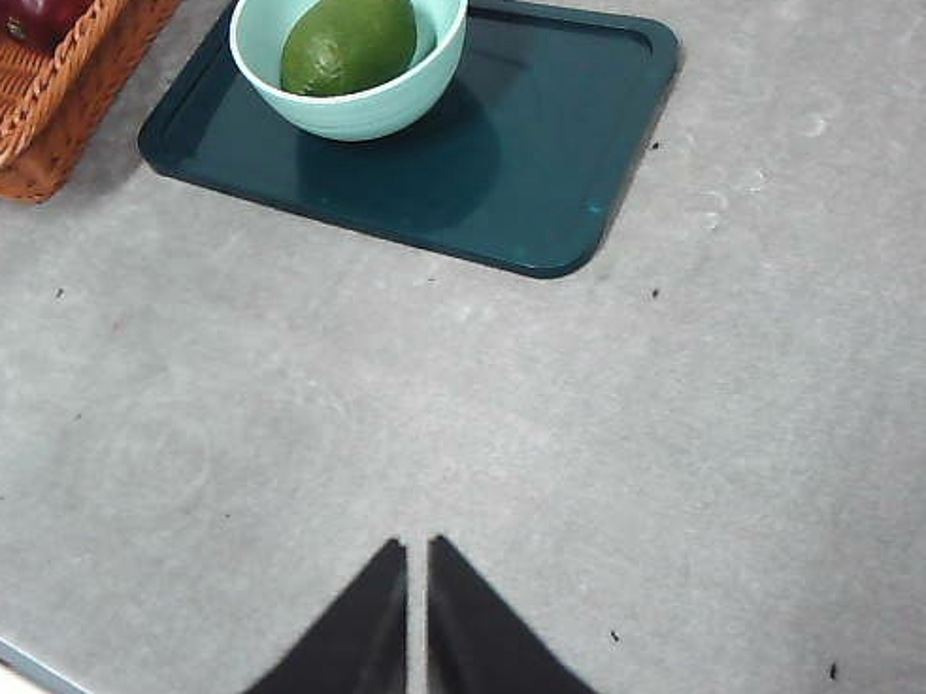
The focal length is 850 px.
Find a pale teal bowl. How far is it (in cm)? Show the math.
Location: (363, 100)
Edge pixels: (229, 33), (464, 33)
Size in the image = 464 - 229 = 235 px
Real size ≈ 11.4 cm
Depth = focal length * real size / size in the image = 850 * 11.4 / 235 = 41.2 cm
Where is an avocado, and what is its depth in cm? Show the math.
Location: (351, 38)
Edge pixels: (285, 40), (415, 40)
Size in the image = 415 - 285 = 130 px
Real size ≈ 6.5 cm
Depth = focal length * real size / size in the image = 850 * 6.5 / 130 = 42.5 cm
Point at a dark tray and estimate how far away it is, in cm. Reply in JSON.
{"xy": [549, 138], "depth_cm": 42.6}
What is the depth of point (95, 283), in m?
0.44
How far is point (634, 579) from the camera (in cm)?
32.2
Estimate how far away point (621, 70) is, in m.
0.44
